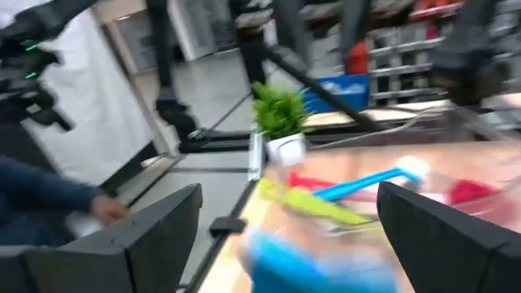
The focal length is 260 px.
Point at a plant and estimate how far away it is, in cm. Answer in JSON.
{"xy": [281, 116], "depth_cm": 46.2}
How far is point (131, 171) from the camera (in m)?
2.41
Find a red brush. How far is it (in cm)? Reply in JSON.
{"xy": [469, 190], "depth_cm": 28.4}
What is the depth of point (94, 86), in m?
2.07
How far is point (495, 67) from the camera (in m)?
0.40
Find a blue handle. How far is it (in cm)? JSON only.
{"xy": [331, 194], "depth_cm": 34.0}
